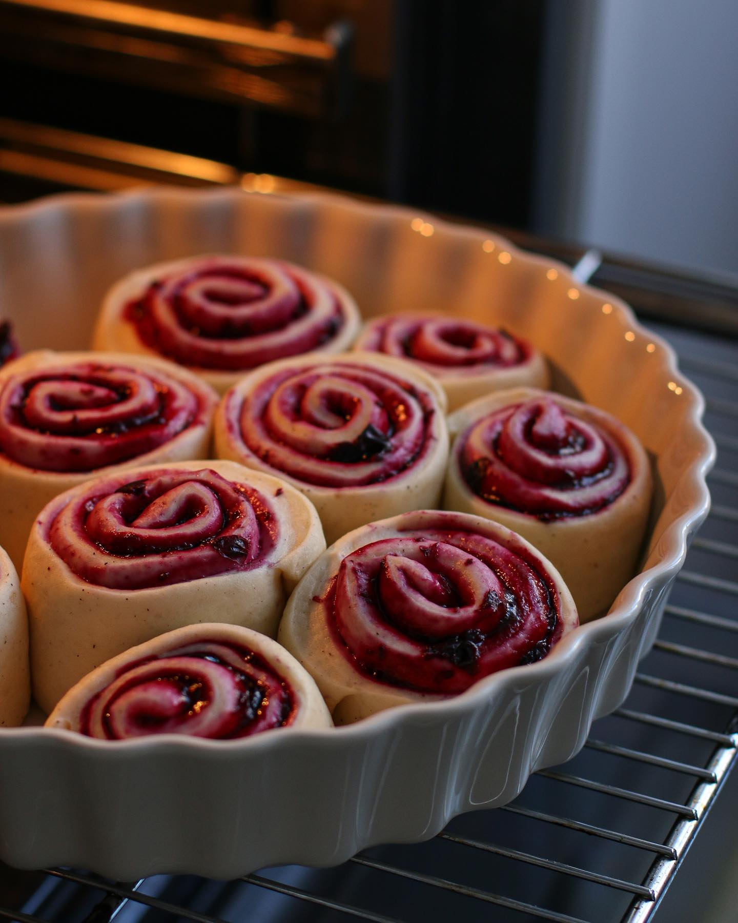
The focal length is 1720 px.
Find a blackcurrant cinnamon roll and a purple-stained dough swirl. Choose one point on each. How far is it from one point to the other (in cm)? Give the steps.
Blackcurrant cinnamon roll: pixel (161, 561), depth ≈ 40.4 cm
Purple-stained dough swirl: pixel (443, 609), depth ≈ 39.3 cm
Gap across the image ≈ 6.7 cm
Depth gap = 40.4 − 39.3 = 1.1 cm
Distance = √(gap across the image² + depth gap²) = √(6.7² + 1.1²) = 6.8 cm
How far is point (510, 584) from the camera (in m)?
0.407
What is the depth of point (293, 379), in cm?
47.4
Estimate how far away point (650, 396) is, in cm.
48.2
